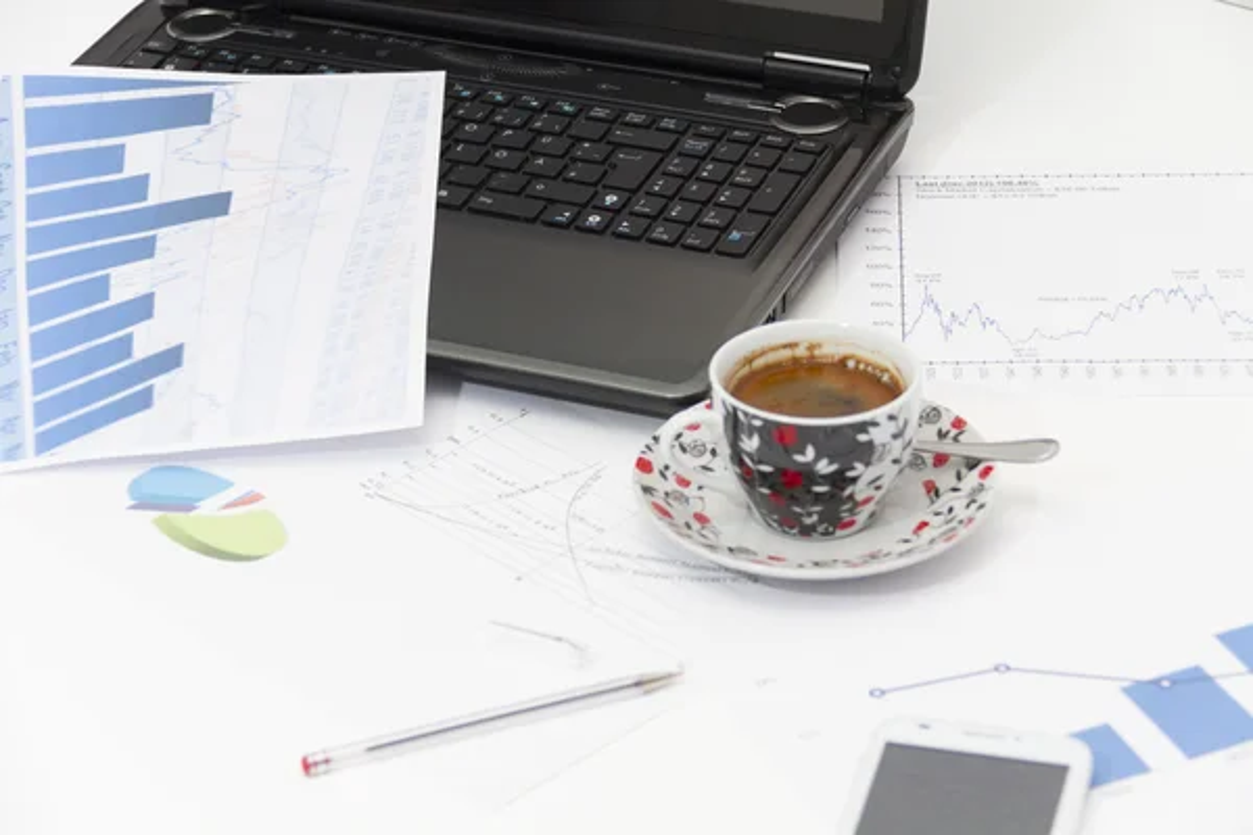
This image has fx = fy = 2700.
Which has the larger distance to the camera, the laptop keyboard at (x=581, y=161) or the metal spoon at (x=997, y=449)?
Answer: The laptop keyboard
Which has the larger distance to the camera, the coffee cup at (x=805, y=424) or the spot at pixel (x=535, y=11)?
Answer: The spot at pixel (x=535, y=11)
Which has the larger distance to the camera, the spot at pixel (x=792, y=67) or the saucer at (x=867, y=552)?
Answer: The spot at pixel (x=792, y=67)
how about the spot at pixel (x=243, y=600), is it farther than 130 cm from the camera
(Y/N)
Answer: N
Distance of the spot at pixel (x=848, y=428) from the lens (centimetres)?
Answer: 98 cm
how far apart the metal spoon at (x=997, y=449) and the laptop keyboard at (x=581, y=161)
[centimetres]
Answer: 27 cm
